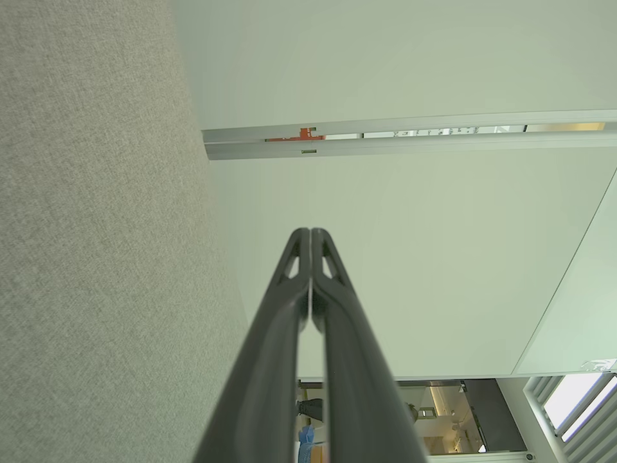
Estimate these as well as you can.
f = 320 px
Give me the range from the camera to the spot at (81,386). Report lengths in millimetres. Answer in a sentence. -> I'd say 182 millimetres.
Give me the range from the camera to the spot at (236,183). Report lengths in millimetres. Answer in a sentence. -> I'd say 791 millimetres.
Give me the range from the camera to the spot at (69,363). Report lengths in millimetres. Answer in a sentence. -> I'd say 174 millimetres.
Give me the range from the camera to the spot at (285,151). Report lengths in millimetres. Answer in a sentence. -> I'd say 740 millimetres.
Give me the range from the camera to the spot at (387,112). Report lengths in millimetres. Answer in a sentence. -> I'd say 682 millimetres.
